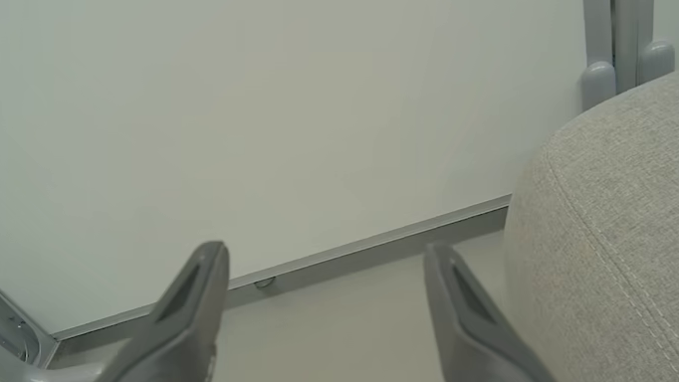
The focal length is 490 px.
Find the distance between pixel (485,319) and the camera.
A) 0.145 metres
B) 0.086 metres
B) 0.086 metres
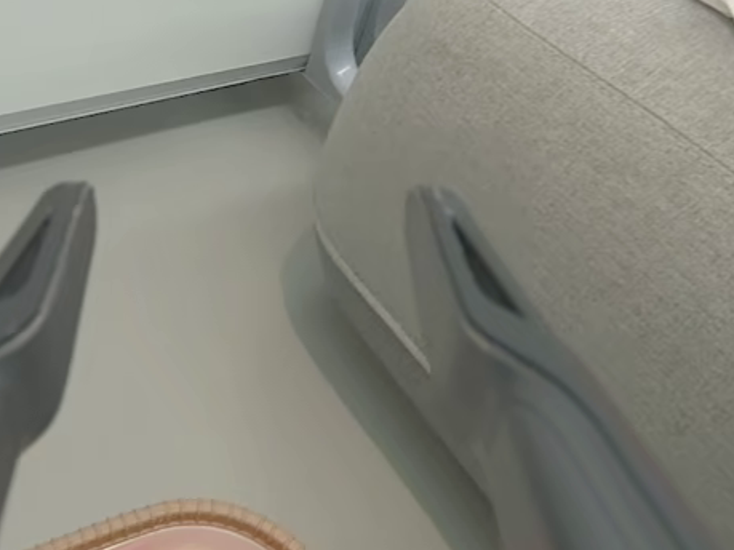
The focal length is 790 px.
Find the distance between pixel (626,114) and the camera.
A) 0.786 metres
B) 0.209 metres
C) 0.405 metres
C) 0.405 metres
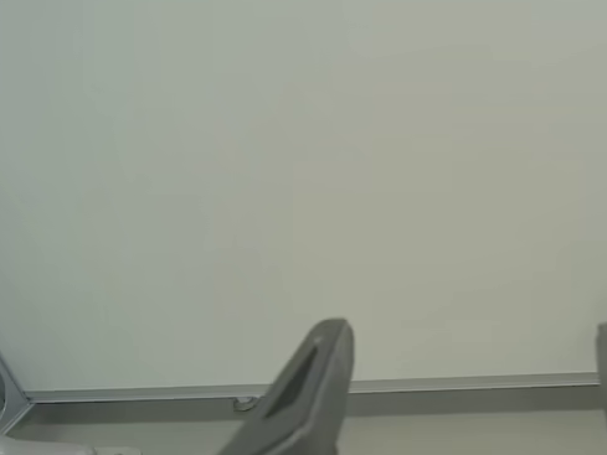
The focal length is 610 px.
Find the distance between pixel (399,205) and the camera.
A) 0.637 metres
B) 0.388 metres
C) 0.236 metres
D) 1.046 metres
A) 0.637 metres
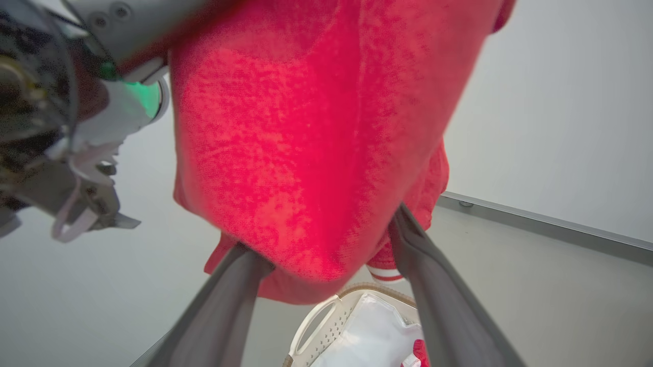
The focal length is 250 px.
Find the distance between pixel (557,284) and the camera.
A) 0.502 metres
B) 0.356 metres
A) 0.502 metres
